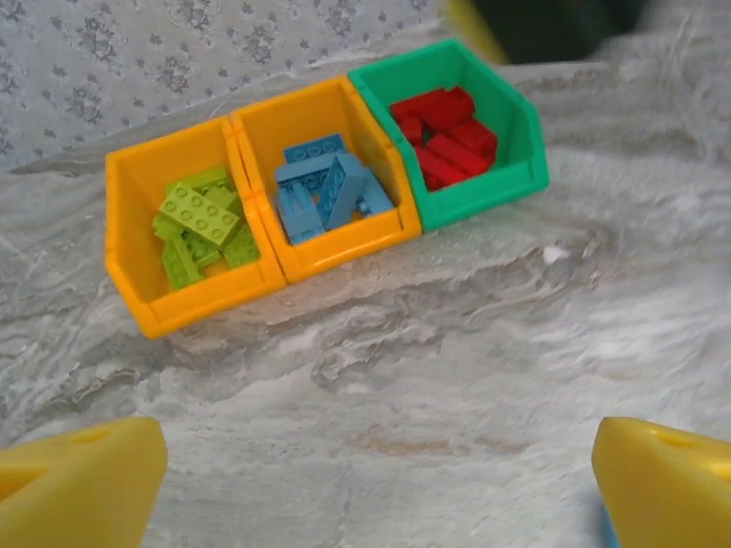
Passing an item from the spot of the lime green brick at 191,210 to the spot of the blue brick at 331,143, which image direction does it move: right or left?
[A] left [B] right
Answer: B
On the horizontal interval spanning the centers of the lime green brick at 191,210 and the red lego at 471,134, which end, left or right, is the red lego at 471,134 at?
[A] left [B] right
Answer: B
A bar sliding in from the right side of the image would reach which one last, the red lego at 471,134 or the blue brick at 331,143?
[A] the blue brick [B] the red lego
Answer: A
